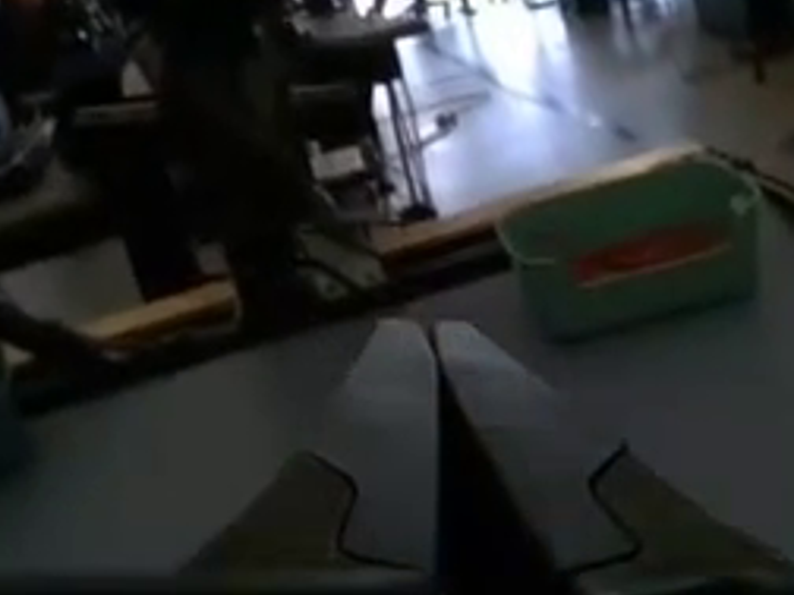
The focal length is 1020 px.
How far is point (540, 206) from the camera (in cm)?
70.0
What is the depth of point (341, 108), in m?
0.629
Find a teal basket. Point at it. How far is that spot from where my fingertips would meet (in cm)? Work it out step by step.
Where the fingertips would meet: pixel (437, 366), depth ≈ 10.9 cm
Teal basket: pixel (603, 234), depth ≈ 70.0 cm
Forward = object depth − fingertip depth = 70.0 − 10.9 = 59.1 cm
Right of the fingertips ≈ 17.1 cm
Down from the fingertips ≈ 1.0 cm
Total distance = √(forward² + right² + down²) = √(59.1² + 17.1² + 1.0²) = 61.5 cm
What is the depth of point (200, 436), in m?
0.639
